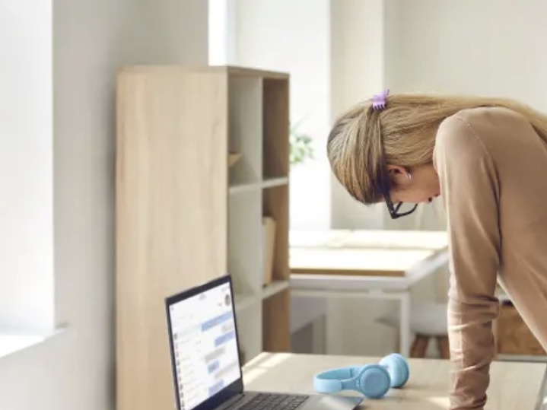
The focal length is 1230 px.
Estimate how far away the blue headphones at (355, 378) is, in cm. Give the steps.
Opposite edges: (314, 390), (409, 365)
Physical size ~ 18.7 cm
Size in pixels = sqrt((409 - 314)**2 + (390 - 365)**2) = 98 px
Distance = focal length * physical size / size in pixels = 1230 * 18.7 / 98 = 234.7 cm
